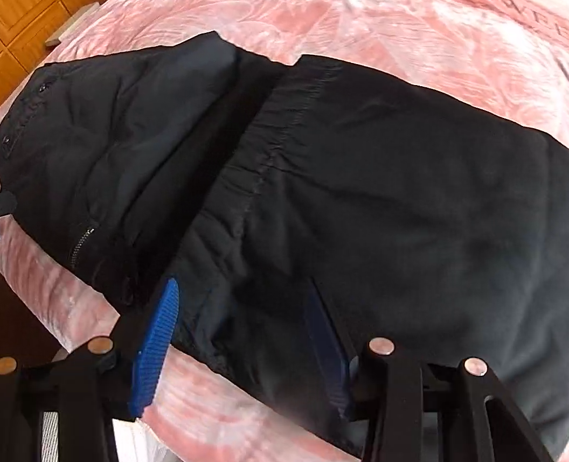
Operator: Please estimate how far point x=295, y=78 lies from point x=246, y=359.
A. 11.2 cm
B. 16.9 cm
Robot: B
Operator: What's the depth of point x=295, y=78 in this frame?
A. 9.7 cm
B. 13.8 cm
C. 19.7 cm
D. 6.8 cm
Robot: C
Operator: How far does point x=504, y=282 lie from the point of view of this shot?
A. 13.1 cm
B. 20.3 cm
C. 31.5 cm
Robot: A
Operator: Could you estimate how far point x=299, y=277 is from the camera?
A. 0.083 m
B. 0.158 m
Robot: B
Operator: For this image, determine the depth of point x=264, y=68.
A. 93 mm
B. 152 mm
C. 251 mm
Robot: C
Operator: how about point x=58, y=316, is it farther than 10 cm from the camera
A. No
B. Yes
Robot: B
